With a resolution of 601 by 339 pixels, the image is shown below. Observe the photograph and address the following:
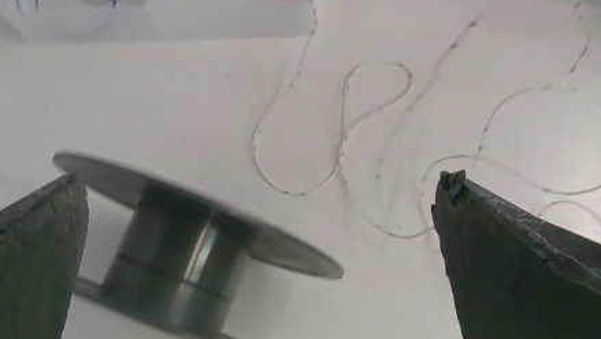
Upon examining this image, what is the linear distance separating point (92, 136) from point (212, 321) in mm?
263

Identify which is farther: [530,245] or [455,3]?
[455,3]

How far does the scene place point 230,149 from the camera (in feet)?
1.665

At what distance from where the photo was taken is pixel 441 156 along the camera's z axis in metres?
0.491

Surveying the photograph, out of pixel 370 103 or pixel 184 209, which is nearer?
pixel 184 209

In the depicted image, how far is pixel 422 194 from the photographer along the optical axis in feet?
1.582

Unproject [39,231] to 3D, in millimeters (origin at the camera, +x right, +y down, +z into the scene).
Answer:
(-53, 12, 116)

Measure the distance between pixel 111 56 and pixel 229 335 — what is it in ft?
0.918

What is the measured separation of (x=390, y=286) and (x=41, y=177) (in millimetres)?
315

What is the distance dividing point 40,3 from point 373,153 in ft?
1.186

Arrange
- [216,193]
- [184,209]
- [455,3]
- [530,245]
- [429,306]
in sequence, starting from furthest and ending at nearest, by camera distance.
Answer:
1. [455,3]
2. [216,193]
3. [429,306]
4. [184,209]
5. [530,245]

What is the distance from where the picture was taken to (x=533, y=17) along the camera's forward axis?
1.712ft

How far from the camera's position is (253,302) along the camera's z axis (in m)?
0.467

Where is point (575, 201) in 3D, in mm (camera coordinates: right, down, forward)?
(212, 24, 471)

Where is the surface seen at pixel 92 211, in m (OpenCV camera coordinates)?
(-0.180, 0.036, 0.501)

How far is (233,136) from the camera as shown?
511 millimetres

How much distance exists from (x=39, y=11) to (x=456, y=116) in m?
0.386

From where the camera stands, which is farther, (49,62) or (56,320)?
(49,62)

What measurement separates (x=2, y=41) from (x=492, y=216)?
1.892ft

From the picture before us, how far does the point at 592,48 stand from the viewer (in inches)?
20.01

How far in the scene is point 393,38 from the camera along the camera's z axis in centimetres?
52.7

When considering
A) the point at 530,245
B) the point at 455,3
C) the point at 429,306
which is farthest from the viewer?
the point at 455,3

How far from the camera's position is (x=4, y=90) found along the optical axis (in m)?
0.546
